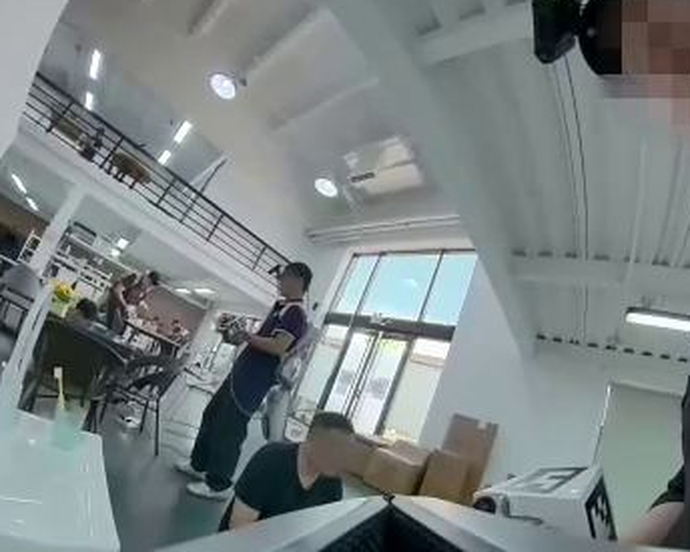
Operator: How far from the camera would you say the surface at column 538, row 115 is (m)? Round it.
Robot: Looks like 1.4 meters.
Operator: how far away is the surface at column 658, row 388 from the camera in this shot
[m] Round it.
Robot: Somewhere near 2.3 meters.
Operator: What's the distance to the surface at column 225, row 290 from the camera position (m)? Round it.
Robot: Maybe 6.8 meters.
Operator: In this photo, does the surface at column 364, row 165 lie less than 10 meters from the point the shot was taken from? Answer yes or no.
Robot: Yes
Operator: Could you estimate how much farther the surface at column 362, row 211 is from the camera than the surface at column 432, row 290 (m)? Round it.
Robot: Roughly 1.5 meters farther from the camera.
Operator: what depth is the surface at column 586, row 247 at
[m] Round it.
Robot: Roughly 2.0 meters from the viewpoint.
